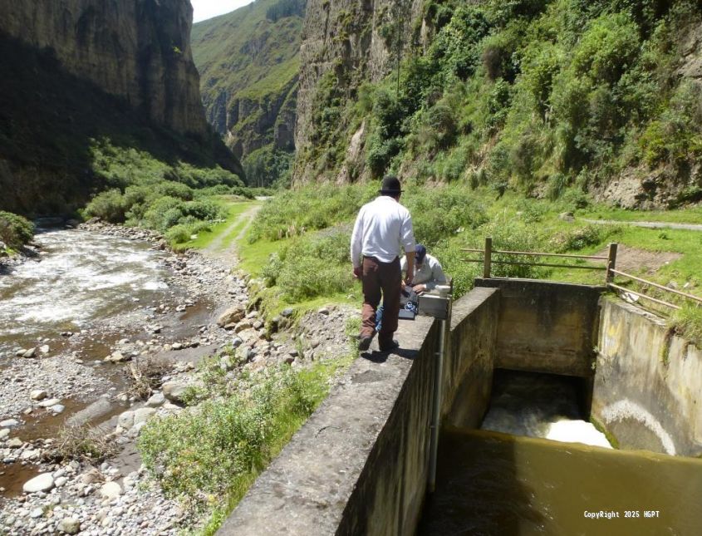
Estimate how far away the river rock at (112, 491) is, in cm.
728.1
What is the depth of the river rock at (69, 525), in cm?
657.8
